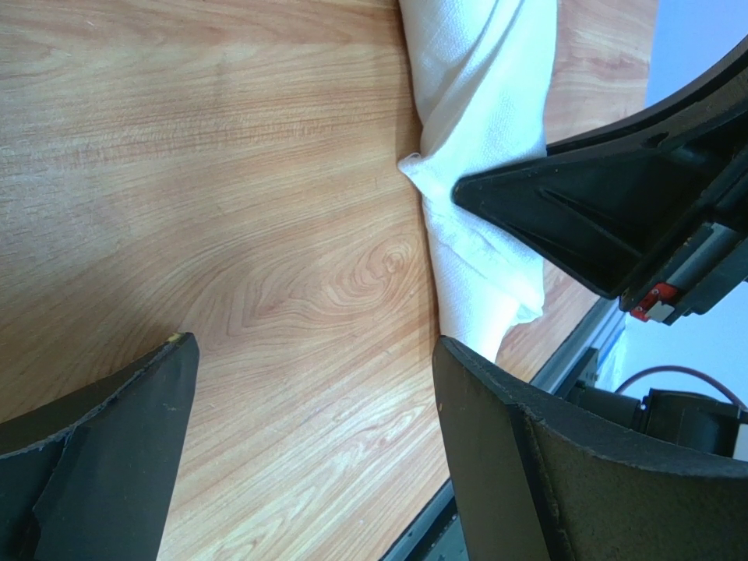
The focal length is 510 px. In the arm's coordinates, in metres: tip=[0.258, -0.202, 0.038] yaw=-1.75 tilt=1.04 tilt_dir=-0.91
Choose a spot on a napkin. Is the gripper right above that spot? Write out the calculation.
Napkin: at (479, 71)
Spot straight below the gripper: (241, 329)
Error right in the picture ≈ 0.094 m
Error up in the picture ≈ 0.094 m
Picture right, in the arm's axes = (cos(yaw), sin(yaw)) = (cos(-1.75), sin(-1.75)) = (-0.178, -0.984)
Picture up, in the arm's axes = (-sin(yaw), cos(yaw)) = (0.984, -0.178)
Move = error right × picture right + error up × picture up = 0.094 × (-0.178, -0.984) + 0.094 × (0.984, -0.178) = (0.076, -0.109) m
New position = tip + move = (0.258, -0.202) + (0.076, -0.109) = (0.334, -0.311) m
Length of the move = √(0.076² + (-0.109)²) = 0.133 m
Lined up (within 0.02 m)? 0.133 ≥ 0.02, so no
